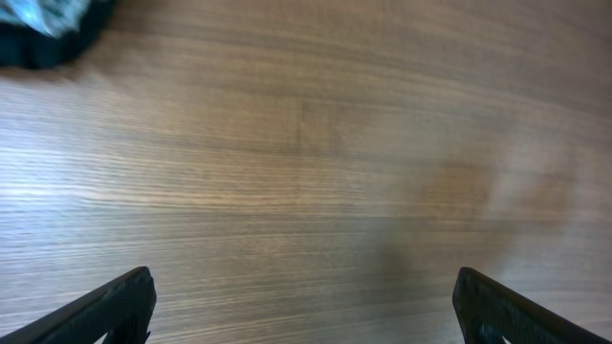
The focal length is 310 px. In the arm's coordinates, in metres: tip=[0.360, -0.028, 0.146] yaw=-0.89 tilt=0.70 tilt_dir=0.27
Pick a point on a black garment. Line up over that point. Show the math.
Black garment: pixel (32, 51)
Going straight down, the gripper lands at: (239, 249)
Error right in the image ≈ -0.137 m
Error up in the image ≈ 0.124 m
Image right, in the arm's axes = (cos(yaw), sin(yaw)) = (cos(-0.89), sin(-0.89)) = (0.629, -0.777)
Image up, in the arm's axes = (-sin(yaw), cos(yaw)) = (0.777, 0.629)
Move = error right × image right + error up × image up = -0.137 × (0.629, -0.777) + 0.124 × (0.777, 0.629) = (0.010, 0.184) m
Goal = tip + move = (0.360, -0.028) + (0.010, 0.184) = (0.370, 0.156) m
Distance to move = √(0.010² + 0.184²) = 0.184 m
Lined up before moving (within 0.02 m)? 0.184 ≥ 0.02, so no
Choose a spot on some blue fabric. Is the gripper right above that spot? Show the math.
Blue fabric: pixel (52, 15)
Going straight down, the gripper lands at: (239, 249)
Error right in the image ≈ -0.119 m
Error up in the image ≈ 0.135 m
Image right, in the arm's axes = (cos(yaw), sin(yaw)) = (cos(-0.89), sin(-0.89)) = (0.629, -0.777)
Image up, in the arm's axes = (-sin(yaw), cos(yaw)) = (0.777, 0.629)
Move = error right × image right + error up × image up = -0.119 × (0.629, -0.777) + 0.135 × (0.777, 0.629) = (0.030, 0.177) m
Goal = tip + move = (0.360, -0.028) + (0.030, 0.177) = (0.390, 0.149) m
Distance to move = √(0.030² + 0.177²) = 0.180 m
Lined up (within 0.02 m)? 0.180 ≥ 0.02, so no
